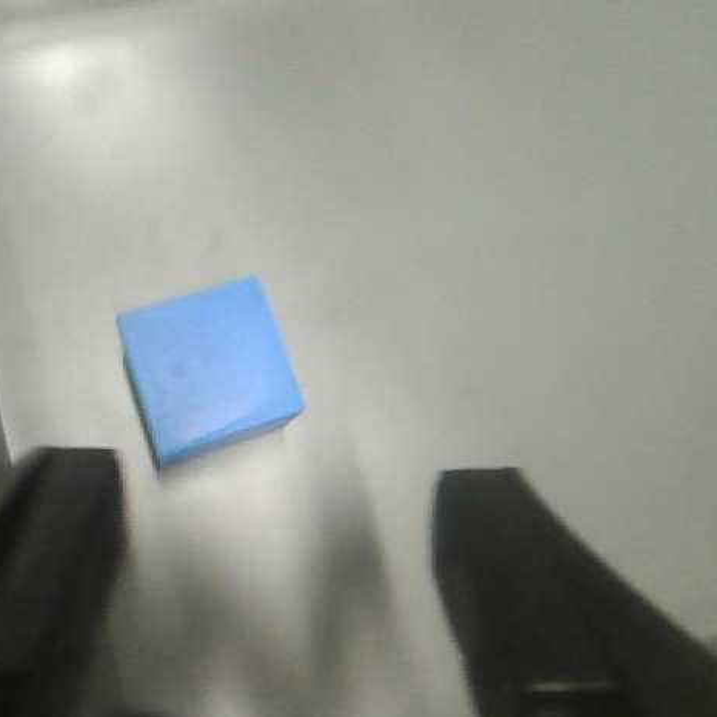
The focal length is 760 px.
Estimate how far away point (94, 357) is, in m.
0.211
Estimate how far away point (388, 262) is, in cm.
23.4
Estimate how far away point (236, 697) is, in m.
0.192
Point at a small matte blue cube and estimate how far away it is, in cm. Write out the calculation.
Pixel: (213, 380)
Edge pixels: (136, 392), (282, 343)
Span in pixels = √((282 - 136)² + (392 - 343)²) = 154 px
True span ≈ 3.6 cm
Distance from the camera = focal length × true span / span in pixels = 760 × 3.6 / 154 = 17.8 cm
